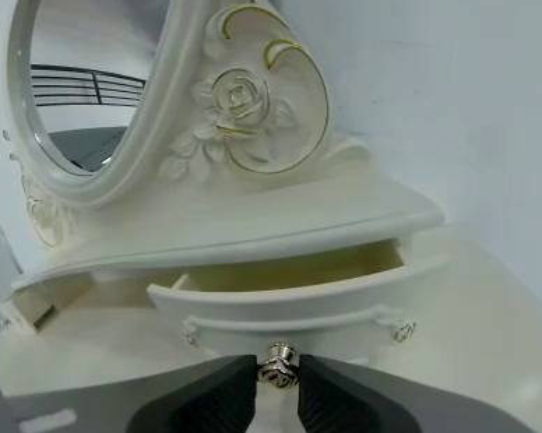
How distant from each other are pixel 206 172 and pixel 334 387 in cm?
24.7

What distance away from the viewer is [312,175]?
0.225m

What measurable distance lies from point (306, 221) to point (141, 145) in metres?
0.234

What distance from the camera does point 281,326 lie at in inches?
3.99

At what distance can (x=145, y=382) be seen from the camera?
0.180ft

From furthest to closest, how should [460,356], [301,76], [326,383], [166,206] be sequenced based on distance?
1. [166,206]
2. [301,76]
3. [460,356]
4. [326,383]

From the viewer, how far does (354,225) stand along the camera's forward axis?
0.111 metres

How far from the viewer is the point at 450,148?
0.200 m

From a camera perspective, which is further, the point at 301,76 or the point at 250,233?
the point at 301,76

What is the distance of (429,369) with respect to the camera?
0.308ft

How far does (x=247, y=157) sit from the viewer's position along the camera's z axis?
23.3 centimetres

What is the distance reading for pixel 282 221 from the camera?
0.139m

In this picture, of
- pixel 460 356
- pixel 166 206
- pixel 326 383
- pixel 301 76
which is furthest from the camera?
pixel 166 206

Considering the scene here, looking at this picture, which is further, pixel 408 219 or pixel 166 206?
pixel 166 206

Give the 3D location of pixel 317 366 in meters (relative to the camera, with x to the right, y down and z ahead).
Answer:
(0.020, 0.064, 0.075)

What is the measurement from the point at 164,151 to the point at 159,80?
0.274ft

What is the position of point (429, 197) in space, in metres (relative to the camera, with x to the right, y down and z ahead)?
(0.188, -0.030, 0.219)

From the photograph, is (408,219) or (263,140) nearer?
(408,219)

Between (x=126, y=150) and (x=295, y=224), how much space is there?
251 mm

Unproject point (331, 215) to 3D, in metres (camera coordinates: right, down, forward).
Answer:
(0.037, -0.001, 0.128)

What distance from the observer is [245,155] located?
23.3 cm

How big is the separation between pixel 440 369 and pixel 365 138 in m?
0.220

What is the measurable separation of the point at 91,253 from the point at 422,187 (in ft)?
1.345
